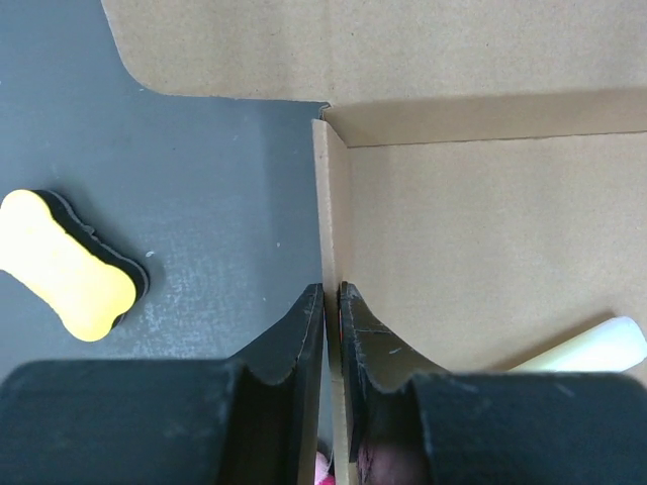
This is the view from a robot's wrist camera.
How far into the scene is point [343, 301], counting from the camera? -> Point [343, 301] sits about 12.5 cm away.
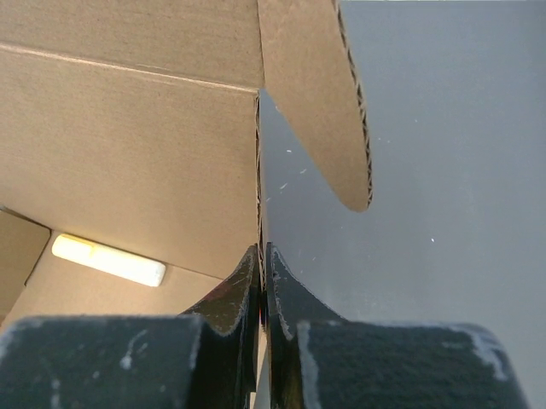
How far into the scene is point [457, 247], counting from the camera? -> Point [457, 247] sits about 32.7 cm away.
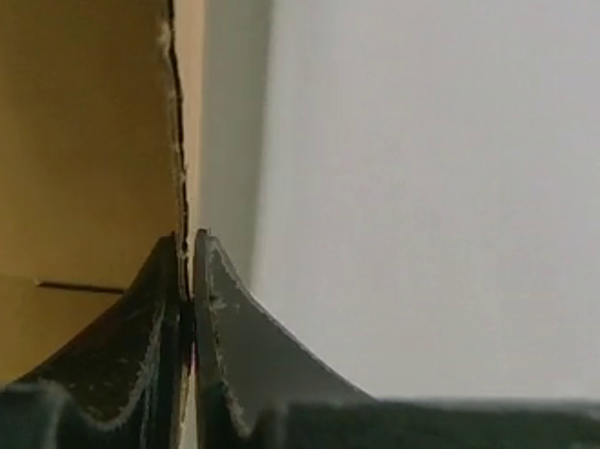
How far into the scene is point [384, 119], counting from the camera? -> Point [384, 119] sits about 64.9 cm away.
